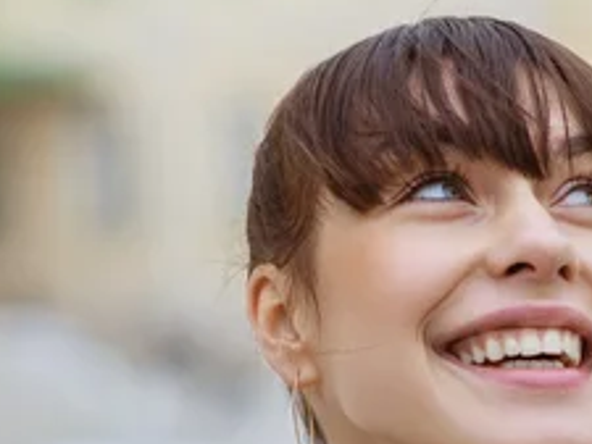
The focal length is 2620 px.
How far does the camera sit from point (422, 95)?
1809 mm

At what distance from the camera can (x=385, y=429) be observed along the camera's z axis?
180cm

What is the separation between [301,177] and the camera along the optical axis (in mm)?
1863

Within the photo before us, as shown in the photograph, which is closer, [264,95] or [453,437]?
[453,437]

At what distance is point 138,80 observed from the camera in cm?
3221

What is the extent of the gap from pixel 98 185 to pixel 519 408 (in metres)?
30.6

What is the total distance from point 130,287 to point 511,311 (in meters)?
30.0

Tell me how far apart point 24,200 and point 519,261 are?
101 ft

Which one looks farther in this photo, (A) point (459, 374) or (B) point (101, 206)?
(B) point (101, 206)

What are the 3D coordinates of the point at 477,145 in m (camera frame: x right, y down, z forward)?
(0.12, -0.05, 1.78)

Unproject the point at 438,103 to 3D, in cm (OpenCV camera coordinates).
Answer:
(10, -8, 179)

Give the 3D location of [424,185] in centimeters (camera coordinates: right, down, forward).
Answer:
(9, -3, 180)

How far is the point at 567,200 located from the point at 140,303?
95.8ft

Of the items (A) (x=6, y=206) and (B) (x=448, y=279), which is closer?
(B) (x=448, y=279)

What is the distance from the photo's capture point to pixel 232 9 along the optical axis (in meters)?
32.0

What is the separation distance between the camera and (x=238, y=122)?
32.2 m

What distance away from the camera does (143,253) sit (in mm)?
31700

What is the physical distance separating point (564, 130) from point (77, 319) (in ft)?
92.3

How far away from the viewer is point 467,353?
1764mm

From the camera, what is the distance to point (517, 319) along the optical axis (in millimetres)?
1743

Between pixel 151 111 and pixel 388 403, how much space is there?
30502 millimetres
